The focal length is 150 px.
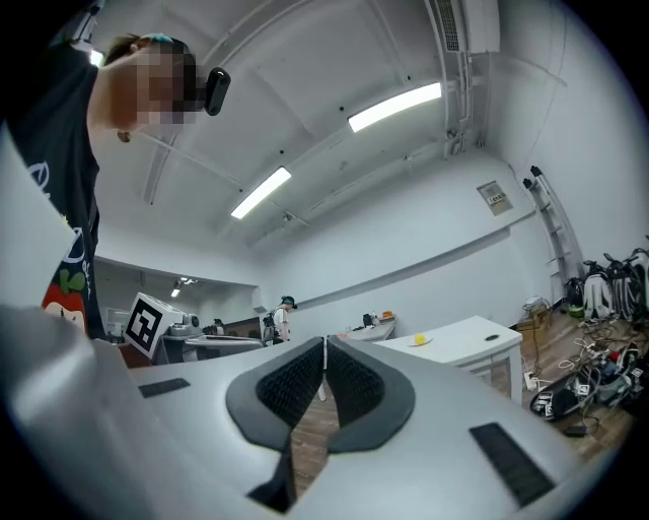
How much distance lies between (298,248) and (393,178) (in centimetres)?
240.4

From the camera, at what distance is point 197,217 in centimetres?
268.2

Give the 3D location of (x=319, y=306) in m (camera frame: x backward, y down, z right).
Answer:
(-2.914, 0.901, -0.104)

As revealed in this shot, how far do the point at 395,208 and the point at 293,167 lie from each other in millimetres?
1789

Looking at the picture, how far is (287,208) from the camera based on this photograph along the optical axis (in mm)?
3077

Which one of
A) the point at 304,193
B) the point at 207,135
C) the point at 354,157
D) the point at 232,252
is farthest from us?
the point at 232,252

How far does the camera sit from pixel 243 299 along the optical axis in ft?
13.81

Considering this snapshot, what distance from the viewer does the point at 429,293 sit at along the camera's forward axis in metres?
1.99

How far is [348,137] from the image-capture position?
181.0 cm

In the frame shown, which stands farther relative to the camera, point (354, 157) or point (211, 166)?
point (354, 157)

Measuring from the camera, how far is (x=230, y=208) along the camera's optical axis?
2.80 metres

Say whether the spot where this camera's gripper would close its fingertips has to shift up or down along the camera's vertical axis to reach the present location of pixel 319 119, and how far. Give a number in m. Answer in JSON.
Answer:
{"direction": "up", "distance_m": 1.993}

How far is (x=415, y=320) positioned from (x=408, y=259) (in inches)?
36.37

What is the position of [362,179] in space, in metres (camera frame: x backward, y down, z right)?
(-2.381, -1.361, 0.628)

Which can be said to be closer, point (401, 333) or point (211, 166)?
point (211, 166)

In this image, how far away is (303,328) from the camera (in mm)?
3001

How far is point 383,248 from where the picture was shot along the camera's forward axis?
2.40 m

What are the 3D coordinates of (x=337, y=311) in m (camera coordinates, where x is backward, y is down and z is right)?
(-2.707, 0.934, 0.216)

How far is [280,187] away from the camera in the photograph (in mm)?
2550

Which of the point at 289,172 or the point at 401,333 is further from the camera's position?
the point at 401,333

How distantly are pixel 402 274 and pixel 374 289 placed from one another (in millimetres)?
504

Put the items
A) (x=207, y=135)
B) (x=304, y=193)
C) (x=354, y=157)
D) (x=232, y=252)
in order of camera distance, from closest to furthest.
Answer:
(x=207, y=135) < (x=354, y=157) < (x=304, y=193) < (x=232, y=252)

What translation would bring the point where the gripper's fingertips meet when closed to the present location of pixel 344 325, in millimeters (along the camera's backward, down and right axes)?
(-2473, 1105, 342)

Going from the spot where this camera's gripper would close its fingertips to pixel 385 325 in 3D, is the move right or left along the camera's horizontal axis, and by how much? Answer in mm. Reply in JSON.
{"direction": "right", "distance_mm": 830}

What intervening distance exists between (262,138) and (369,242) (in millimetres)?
2320

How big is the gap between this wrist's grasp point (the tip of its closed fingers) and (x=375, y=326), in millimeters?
2351

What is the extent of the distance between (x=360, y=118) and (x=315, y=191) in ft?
5.41
